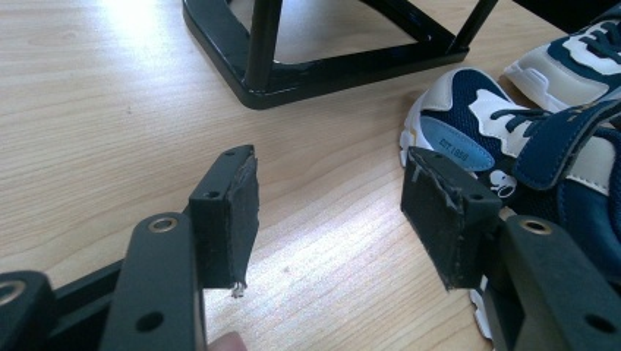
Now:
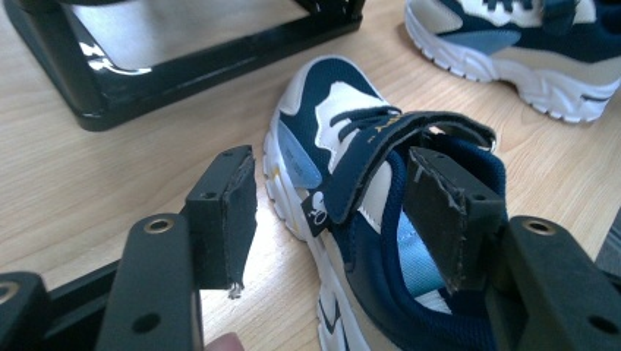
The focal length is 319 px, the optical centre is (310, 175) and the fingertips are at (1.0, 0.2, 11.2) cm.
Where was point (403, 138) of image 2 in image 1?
[614, 115]
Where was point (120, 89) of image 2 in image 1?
[283, 77]
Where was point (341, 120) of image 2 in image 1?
[503, 115]
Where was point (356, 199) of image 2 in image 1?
[565, 167]
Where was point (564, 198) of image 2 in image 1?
out of view
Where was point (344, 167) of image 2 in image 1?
[540, 143]
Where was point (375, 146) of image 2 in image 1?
[584, 122]
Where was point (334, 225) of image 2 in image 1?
[534, 193]
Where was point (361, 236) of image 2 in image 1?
[574, 201]
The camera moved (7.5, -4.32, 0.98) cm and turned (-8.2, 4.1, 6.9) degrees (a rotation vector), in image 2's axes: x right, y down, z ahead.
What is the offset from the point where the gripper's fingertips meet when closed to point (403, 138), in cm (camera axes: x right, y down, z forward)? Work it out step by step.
In image 1: (614, 115)
Lens distortion: small
Corrected for the turn = (614, 115) rotated by (8.2, -4.1, -6.9) degrees = (574, 37)
Parallax in x = 574 - 403 = 171 px
Pixels from centre = 574 - 310 = 264 px
Depth = (focal length × move right - pixels from centre × move ahead) / parallax = (319 × 7.5 - 264 × 0.98) / 171 = (2392.5 - 258.72) / 171 = 2133.78 / 171 = 12.5 cm
Right of the camera = (x - centre x) × depth / focal length = (403 - 310) × 12.5 / 319 = 3.6 cm
Down from the camera = (y - centre y) × depth / focal length = (138 - 175) × 12.5 / 319 = -1.4 cm
From the fingertips = (right, down, depth) - fingertips = (3.6, -1.4, 12.5) - (1.0, 0.2, 11.2) = (2.6, -1.6, 1.3) cm
Between the fingers? no
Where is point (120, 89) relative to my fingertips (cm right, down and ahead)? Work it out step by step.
In image 1: (283, 77)
Lens distortion: small
Corrected for the turn = (283, 77) rotated by (8.2, -4.1, -6.9) degrees = (242, 29)
Parallax in x = 242 - 120 = 122 px
Pixels from centre = 242 - 310 = -68 px
Depth = (focal length × move right - pixels from centre × move ahead) / parallax = (319 × 7.5 - (-68) × 0.98) / 122 = (2392.5 - (-66.64)) / 122 = 2459.14 / 122 = 20.2 cm
Right of the camera = (x - centre x) × depth / focal length = (120 - 310) × 20.2 / 319 = -12.0 cm
Down from the camera = (y - centre y) × depth / focal length = (89 - 175) × 20.2 / 319 = -5.4 cm
From the fingertips = (right, down, depth) - fingertips = (-12.0, -5.4, 20.2) - (1.0, 0.2, 11.2) = (-13.0, -5.6, 9.0) cm
Between the fingers? no
